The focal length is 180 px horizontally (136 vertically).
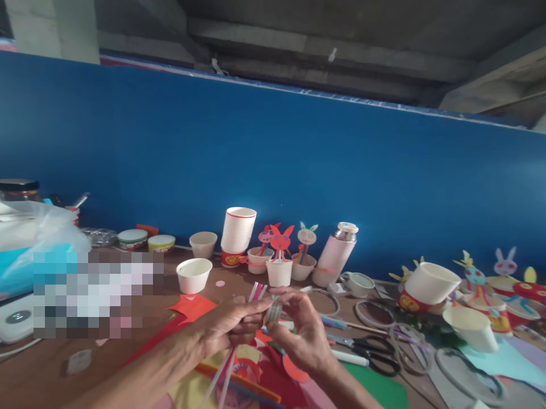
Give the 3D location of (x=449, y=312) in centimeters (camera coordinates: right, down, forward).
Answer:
(39.4, 32.0, 37.1)

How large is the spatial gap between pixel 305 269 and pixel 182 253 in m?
0.362

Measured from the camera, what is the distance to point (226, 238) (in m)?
0.472

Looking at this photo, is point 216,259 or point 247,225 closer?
point 247,225

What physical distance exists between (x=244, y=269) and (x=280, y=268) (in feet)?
0.418

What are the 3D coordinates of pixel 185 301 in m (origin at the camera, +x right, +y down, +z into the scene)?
(-0.180, 0.269, 0.383)

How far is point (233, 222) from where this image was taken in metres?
0.447

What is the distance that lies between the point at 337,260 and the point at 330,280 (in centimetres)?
8.6

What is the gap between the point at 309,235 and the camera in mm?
479

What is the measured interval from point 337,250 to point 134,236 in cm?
56.1

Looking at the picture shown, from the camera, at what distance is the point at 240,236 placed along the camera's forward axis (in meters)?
0.462

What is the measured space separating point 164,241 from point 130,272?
0.457ft

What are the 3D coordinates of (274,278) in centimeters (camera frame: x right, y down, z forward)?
(0.6, 24.0, 43.3)

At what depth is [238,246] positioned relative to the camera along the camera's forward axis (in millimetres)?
474

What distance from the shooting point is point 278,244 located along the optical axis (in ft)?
1.529

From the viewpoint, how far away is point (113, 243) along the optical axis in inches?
21.61

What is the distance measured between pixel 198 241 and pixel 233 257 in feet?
0.361

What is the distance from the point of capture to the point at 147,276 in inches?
17.35

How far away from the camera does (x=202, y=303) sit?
377mm
